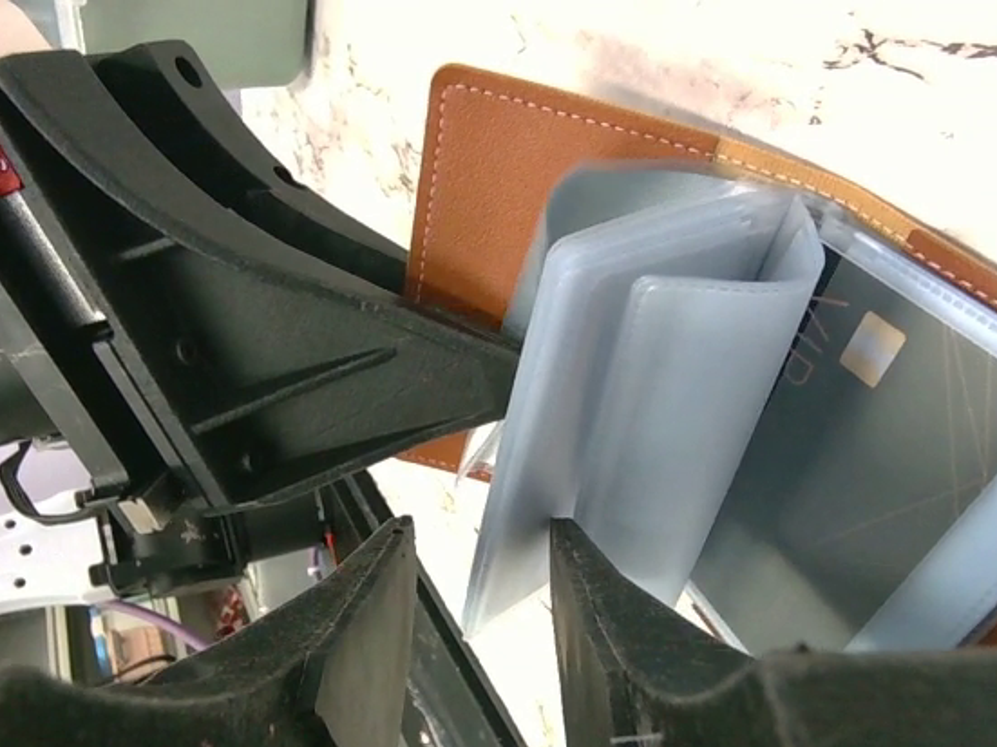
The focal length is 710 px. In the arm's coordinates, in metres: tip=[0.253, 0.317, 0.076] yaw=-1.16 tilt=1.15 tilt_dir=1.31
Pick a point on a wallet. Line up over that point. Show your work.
Wallet: pixel (505, 136)
Spot straight below the gripper: (665, 490)
Offset right in the picture ≈ -0.007 m
Offset up in the picture ≈ 0.078 m
Picture right, in the arm's axes = (cos(yaw), sin(yaw)) = (cos(-1.16), sin(-1.16)) = (0.399, -0.917)
Picture up, in the arm's axes = (-sin(yaw), cos(yaw)) = (0.917, 0.399)
Move = offset right * picture right + offset up * picture up = -0.007 * (0.399, -0.917) + 0.078 * (0.917, 0.399) = (0.069, 0.038) m
Goal = tip + move = (0.253, 0.317) + (0.069, 0.038) = (0.322, 0.355) m
Length of the move = sqrt(0.069^2 + 0.038^2) = 0.079 m
Lined up before the move (within 0.02 m)? 0.079 >= 0.02, so no
